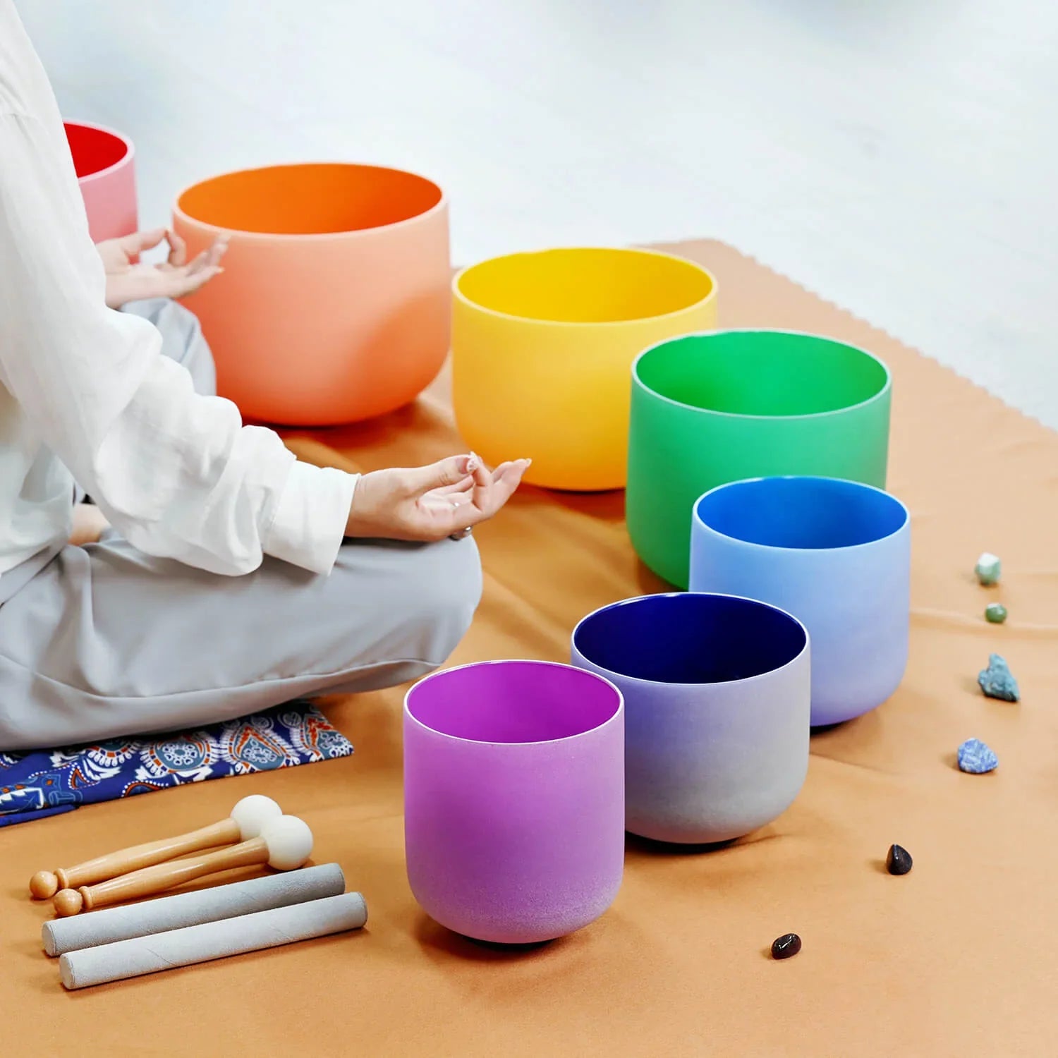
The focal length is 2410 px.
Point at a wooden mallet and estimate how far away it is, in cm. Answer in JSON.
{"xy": [160, 877], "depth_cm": 183.1}
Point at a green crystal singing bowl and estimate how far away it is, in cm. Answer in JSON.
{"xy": [745, 425], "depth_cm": 222.4}
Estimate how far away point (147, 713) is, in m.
1.996
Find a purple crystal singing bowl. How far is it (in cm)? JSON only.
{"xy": [514, 799], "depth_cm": 171.6}
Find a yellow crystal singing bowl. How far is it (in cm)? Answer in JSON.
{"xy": [564, 355], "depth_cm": 244.1}
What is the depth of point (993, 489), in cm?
253.1
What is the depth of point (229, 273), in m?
2.543
